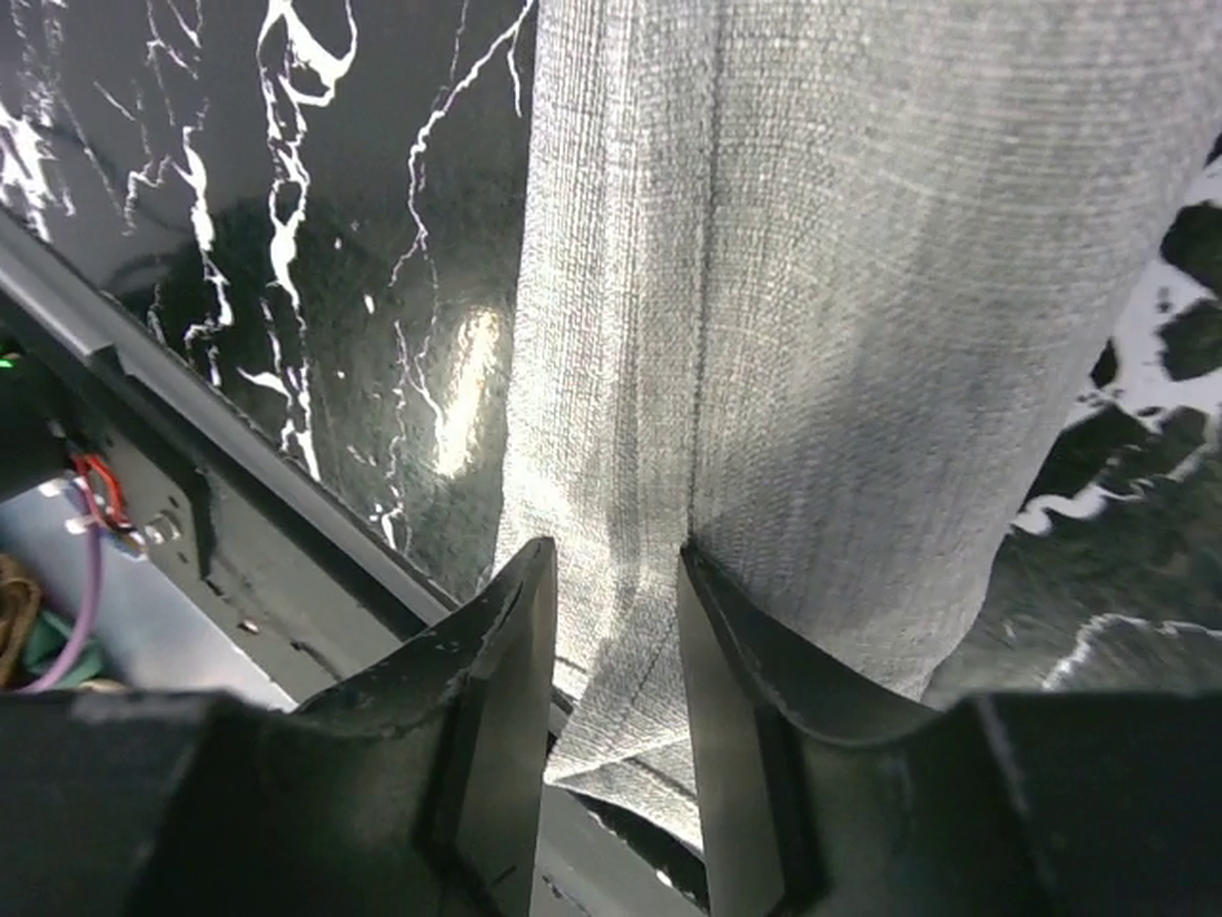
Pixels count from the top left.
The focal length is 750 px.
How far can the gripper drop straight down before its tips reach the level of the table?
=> ~1.7 centimetres
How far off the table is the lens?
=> ~11.1 centimetres
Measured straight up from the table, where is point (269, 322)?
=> ~0.0 centimetres
